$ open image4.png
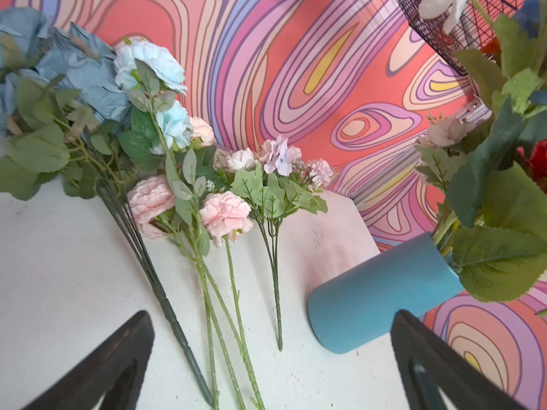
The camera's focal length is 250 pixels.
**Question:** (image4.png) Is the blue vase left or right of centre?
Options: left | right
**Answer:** right

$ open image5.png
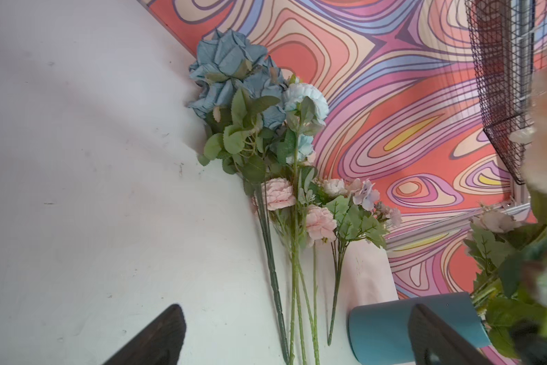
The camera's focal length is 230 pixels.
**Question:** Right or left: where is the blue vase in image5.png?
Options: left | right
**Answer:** right

